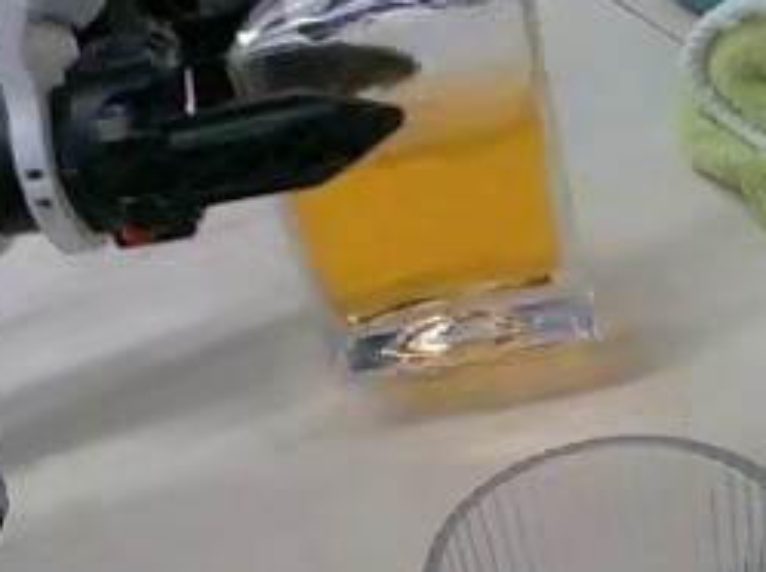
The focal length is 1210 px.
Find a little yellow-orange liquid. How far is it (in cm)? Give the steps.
Position in the image: (438, 216)
Endpoints: (297, 226), (549, 171)
Apparent size = sqrt((549 - 297)^2 + (226 - 171)^2) = 258 px
Actual size: about 8.3 cm
Distance from the camera = focal length * actual size / apparent size = 1210 * 8.3 / 258 = 38.9 cm
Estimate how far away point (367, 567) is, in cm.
36.1
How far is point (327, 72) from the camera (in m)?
0.37
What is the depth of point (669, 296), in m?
0.43
